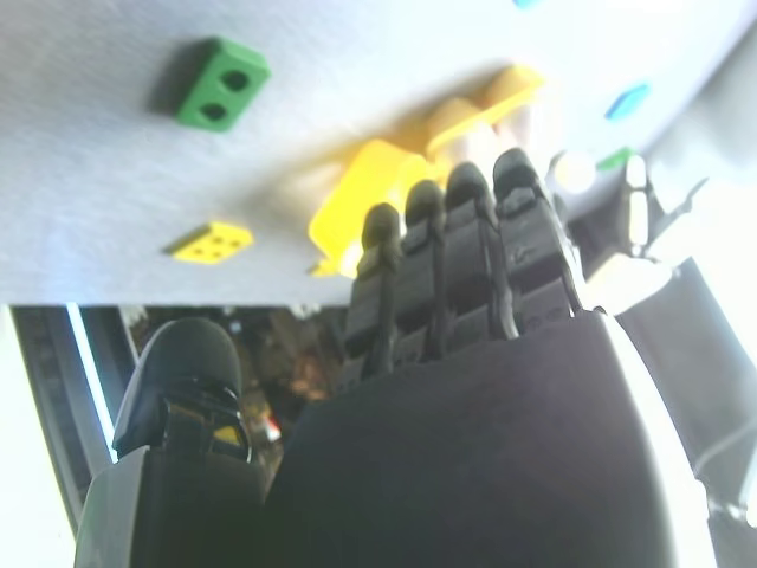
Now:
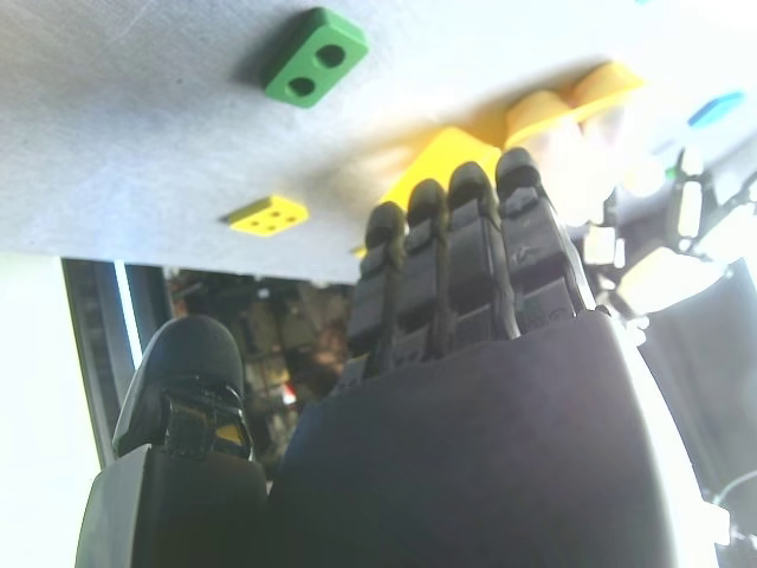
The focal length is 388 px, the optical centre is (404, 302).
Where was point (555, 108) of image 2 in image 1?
[468, 112]
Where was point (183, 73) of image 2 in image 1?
[94, 110]
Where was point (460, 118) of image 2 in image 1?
[382, 130]
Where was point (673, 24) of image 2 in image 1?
[564, 24]
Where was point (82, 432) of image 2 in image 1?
[46, 486]
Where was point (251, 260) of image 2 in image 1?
[204, 291]
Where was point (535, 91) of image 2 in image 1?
[448, 99]
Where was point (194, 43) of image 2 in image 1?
[99, 80]
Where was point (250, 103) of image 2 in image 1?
[166, 133]
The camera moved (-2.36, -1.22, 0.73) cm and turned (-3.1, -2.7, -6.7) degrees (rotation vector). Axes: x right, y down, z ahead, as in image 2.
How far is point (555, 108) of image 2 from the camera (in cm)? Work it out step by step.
Same point in image 1: (468, 112)
Lens distortion: small
With the camera's turn undone = (468, 112) rotated by (3.1, 2.7, 6.7) degrees = (513, 93)
Parallax in x = 513 - 555 = -42 px
Pixels from centre = 513 - 404 = 109 px
Depth = (focal length * move right - pixels from centre * move ahead) / parallax = (388 * (-2.36) - 109 * 0.73) / (-42) = (-915.68 - 79.57) / (-42) = -995.25 / (-42) = 23.7 cm
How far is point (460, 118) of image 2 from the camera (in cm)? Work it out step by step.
Same point in image 1: (382, 130)
Lens distortion: small
With the camera's turn undone = (382, 130) rotated by (3.1, 2.7, 6.7) degrees = (422, 104)
Parallax in x = 422 - 460 = -38 px
Pixels from centre = 422 - 404 = 18 px
Depth = (focal length * move right - pixels from centre * move ahead) / parallax = (388 * (-2.36) - 18 * 0.73) / (-38) = (-915.68 - 13.14) / (-38) = -928.82 / (-38) = 24.4 cm
